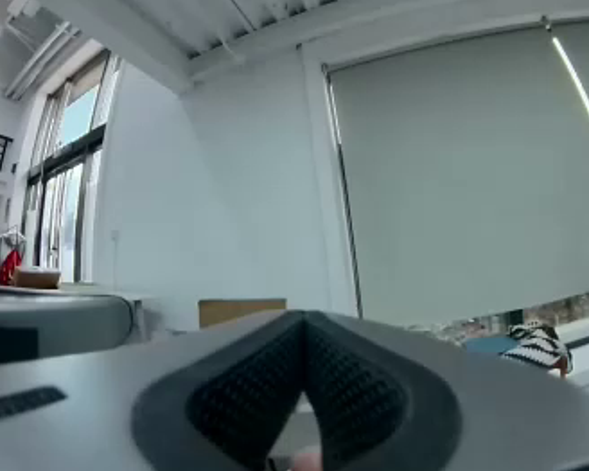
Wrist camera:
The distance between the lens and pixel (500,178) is 1.25m.
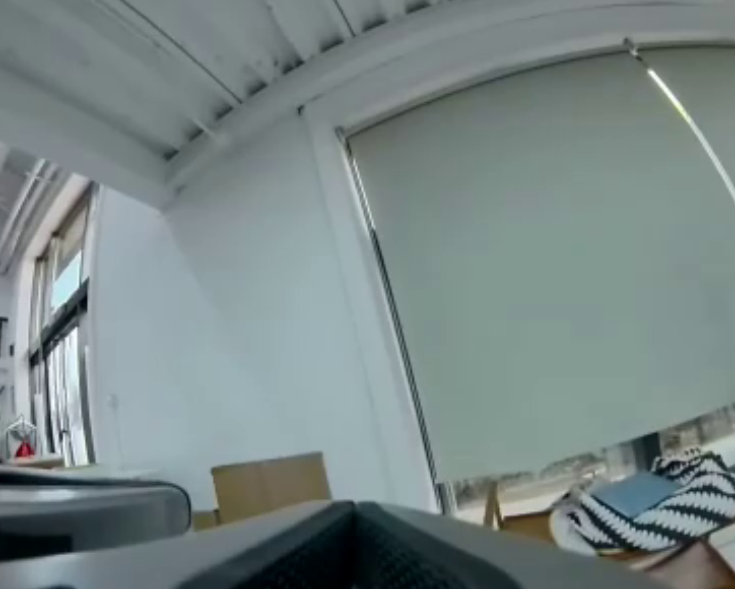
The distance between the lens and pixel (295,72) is 1.48m.
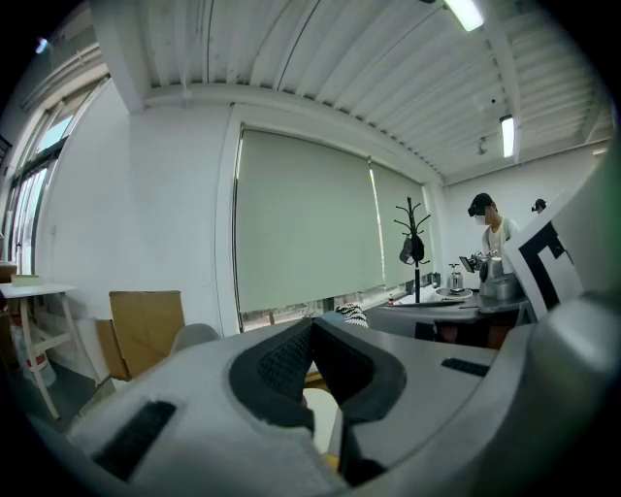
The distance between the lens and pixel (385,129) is 1.56m.
